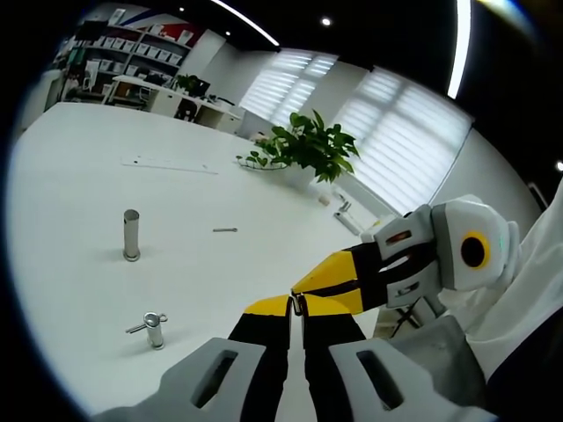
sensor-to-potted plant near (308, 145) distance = 730 millimetres.
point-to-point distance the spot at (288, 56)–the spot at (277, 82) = 783 millimetres.
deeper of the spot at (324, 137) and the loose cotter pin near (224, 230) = The spot at (324, 137).
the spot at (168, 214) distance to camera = 267 millimetres.
